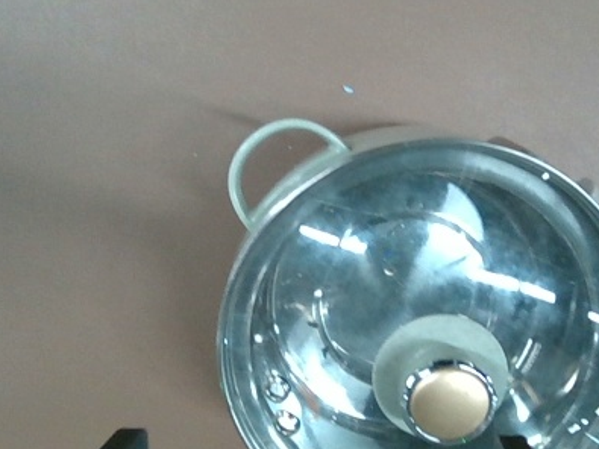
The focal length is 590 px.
### Need to know the nearer one: point (x=269, y=100) or point (x=598, y=219). Answer in a sentence.
That would be point (x=598, y=219).

### What's the z-distance of point (x=17, y=184) from the camera? Tell me briefly.
Looks like 45.7 cm.

### Estimate the camera's range to point (x=161, y=176). Tell me briefly.
Around 45.1 cm.

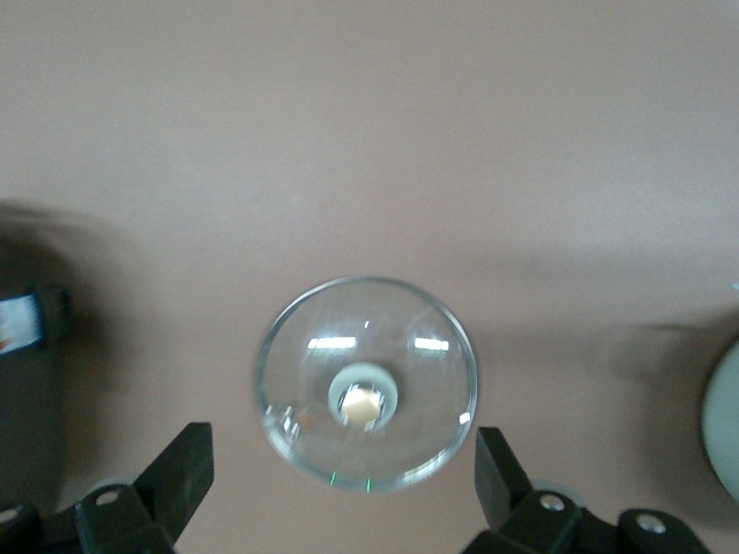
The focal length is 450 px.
### What's the z-distance of point (x=701, y=391) from the camera? Tell me briefly.
Looks like 47.9 cm.

### Estimate the camera's range to point (x=447, y=498). Tell me briefly.
Around 50.4 cm.

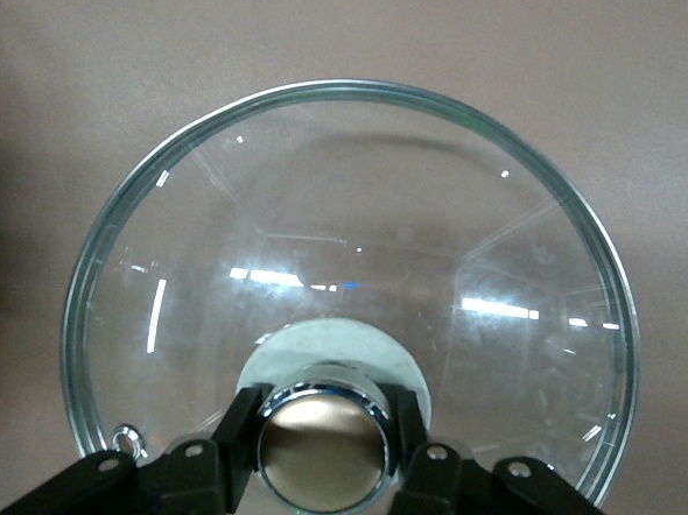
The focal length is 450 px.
### What's the z-distance of point (x=32, y=110) from the camera? Tell me briefly.
Looks like 27.1 cm.

### Estimate the camera's range to point (x=518, y=157). Tell me briefly.
Around 18.7 cm.

